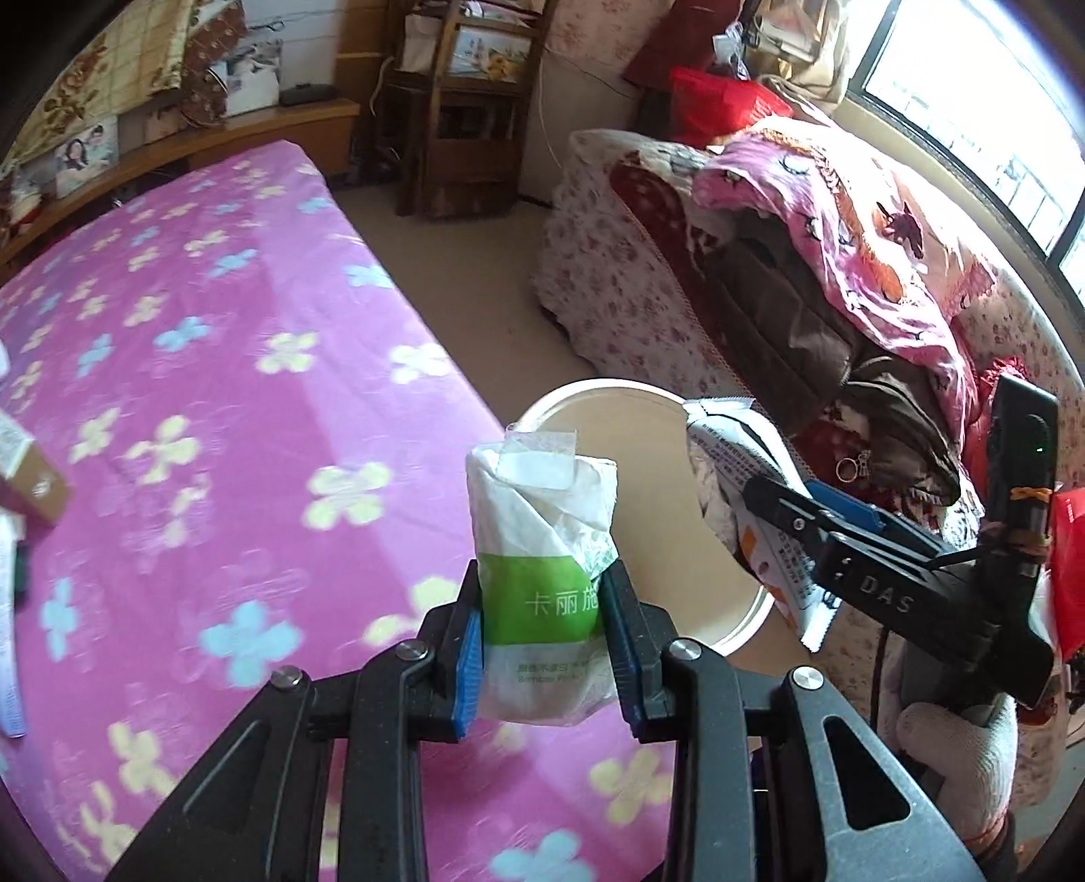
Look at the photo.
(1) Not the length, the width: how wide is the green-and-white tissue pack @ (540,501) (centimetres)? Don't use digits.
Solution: Three centimetres.
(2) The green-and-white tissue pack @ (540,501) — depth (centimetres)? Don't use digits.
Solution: Ten centimetres.
